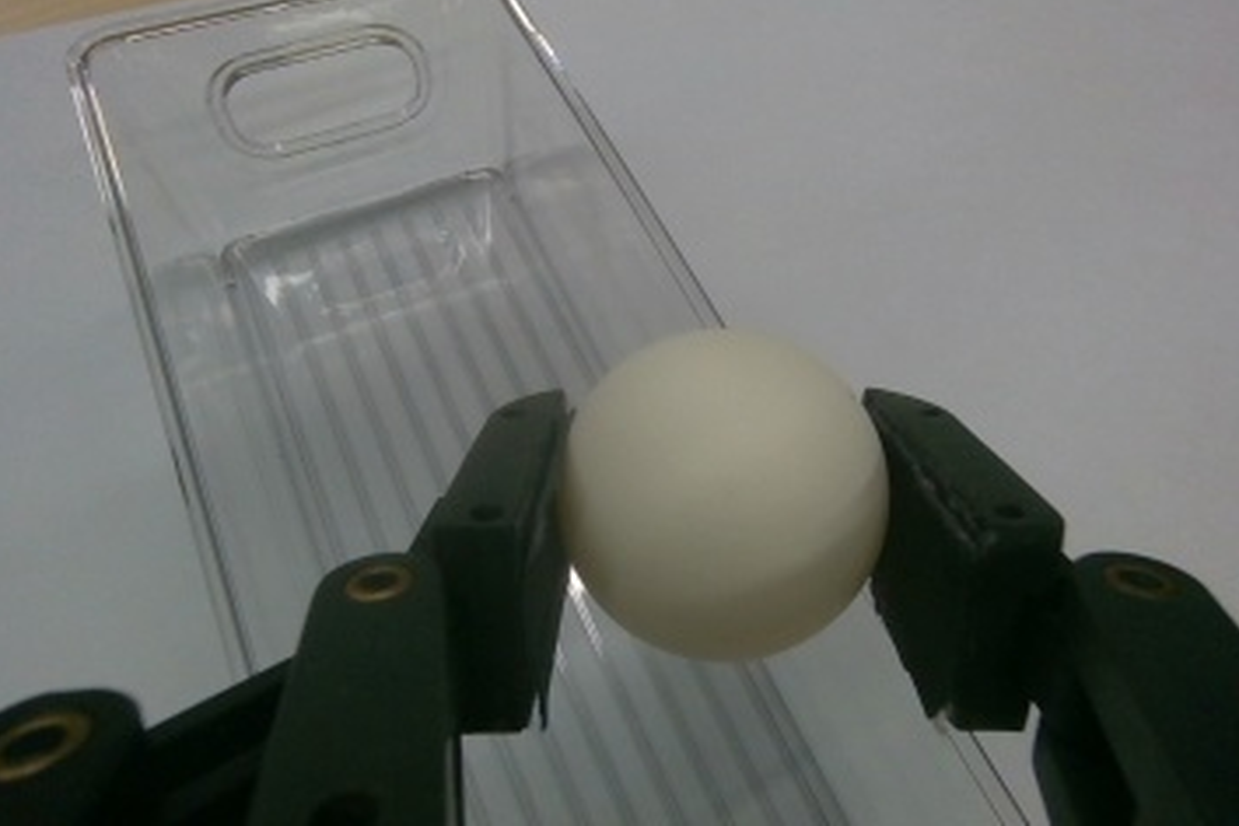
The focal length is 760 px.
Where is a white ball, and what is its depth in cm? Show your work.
Position in the image: (726, 470)
Opposite edges: (561, 495), (887, 495)
Apparent size = 887 - 561 = 326 px
True size ≈ 3.3 cm
Depth = focal length × true size / apparent size = 760 × 3.3 / 326 = 7.7 cm
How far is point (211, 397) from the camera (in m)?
0.212
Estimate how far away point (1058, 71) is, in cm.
30.0
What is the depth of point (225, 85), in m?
0.192
